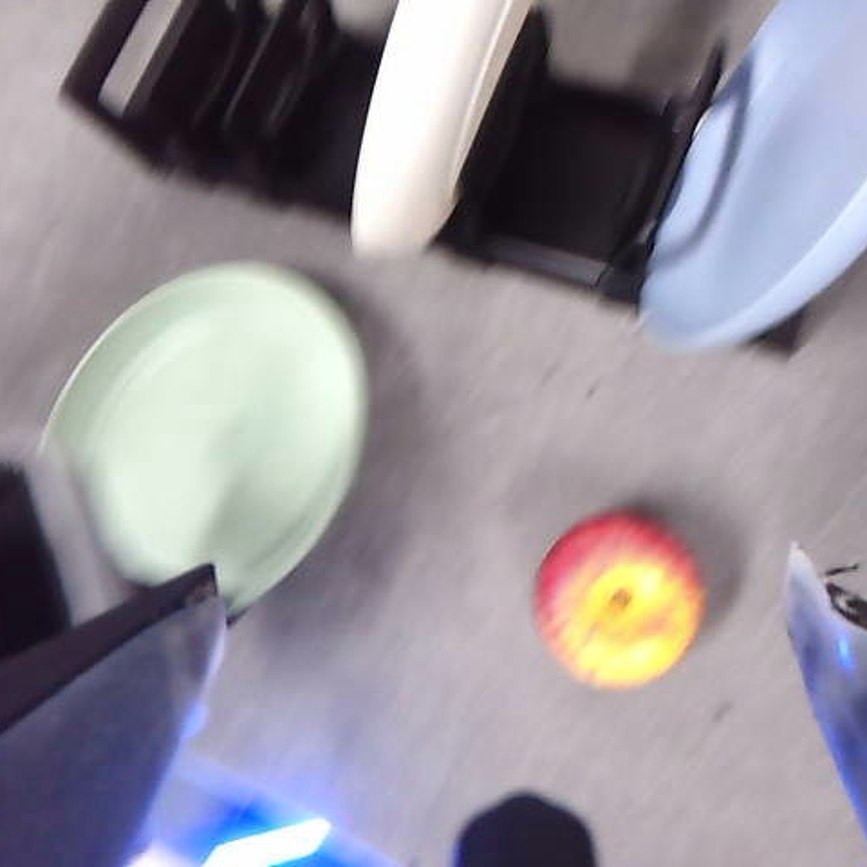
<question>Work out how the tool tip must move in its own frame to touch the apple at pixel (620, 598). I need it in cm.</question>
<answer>Right by 4.4cm, then down by 11.0cm, then forward by 16.7cm.</answer>
